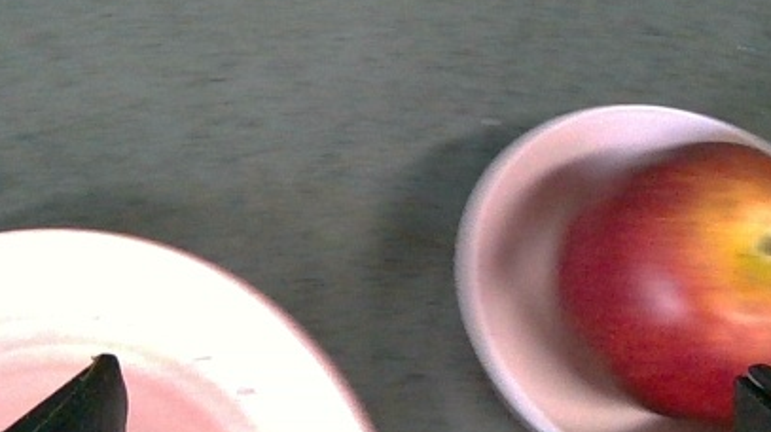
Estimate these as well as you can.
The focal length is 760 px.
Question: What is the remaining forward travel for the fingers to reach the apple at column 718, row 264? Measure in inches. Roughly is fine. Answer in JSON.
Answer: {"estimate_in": 4}

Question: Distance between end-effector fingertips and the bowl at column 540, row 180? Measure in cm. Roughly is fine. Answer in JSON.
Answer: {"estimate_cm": 16}

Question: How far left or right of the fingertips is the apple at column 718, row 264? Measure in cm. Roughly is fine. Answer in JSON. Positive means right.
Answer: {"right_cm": 9}

